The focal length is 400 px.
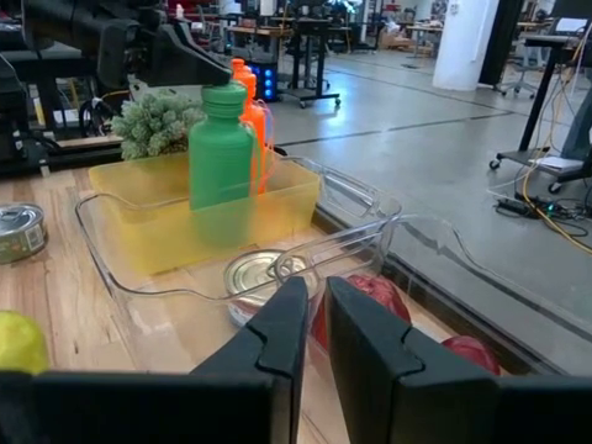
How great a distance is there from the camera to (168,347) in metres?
0.338

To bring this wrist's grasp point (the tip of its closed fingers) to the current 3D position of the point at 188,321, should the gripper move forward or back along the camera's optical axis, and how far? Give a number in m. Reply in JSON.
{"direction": "forward", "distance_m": 0.258}

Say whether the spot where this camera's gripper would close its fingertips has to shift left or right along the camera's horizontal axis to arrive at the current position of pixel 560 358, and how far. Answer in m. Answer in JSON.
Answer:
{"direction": "right", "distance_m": 0.205}

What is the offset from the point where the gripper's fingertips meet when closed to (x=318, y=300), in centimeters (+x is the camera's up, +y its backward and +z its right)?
(-4.0, -19.4, 1.1)

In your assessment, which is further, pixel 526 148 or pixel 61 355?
pixel 526 148

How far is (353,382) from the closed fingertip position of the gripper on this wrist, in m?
0.033

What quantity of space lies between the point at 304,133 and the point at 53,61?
10.071 feet

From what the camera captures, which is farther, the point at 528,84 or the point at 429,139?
the point at 528,84

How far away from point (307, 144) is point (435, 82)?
3800mm

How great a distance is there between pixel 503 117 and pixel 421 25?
7.772 ft

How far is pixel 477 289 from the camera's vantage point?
1.292ft

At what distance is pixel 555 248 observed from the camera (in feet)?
7.426

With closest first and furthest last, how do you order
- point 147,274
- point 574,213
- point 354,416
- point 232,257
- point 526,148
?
point 354,416
point 147,274
point 232,257
point 574,213
point 526,148

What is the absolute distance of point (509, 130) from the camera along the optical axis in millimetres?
4424

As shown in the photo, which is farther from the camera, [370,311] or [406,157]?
[406,157]

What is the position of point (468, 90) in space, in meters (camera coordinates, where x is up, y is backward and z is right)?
(2.031, -6.306, 2.654)

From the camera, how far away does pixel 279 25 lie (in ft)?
15.819

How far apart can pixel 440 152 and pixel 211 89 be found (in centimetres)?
358.1

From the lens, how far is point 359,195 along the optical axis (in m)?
0.424

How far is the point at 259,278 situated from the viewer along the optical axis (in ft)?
1.177

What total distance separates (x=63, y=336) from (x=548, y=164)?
11.136 feet

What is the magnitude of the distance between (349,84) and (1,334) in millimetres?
6310

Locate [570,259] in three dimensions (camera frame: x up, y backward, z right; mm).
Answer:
(-200, -2178, 1455)

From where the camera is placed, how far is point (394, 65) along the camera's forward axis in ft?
23.251

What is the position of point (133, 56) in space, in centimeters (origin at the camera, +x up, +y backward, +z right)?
(15.1, -35.8, -14.8)

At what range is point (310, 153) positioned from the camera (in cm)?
347.3

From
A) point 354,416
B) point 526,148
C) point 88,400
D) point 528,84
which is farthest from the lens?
point 528,84
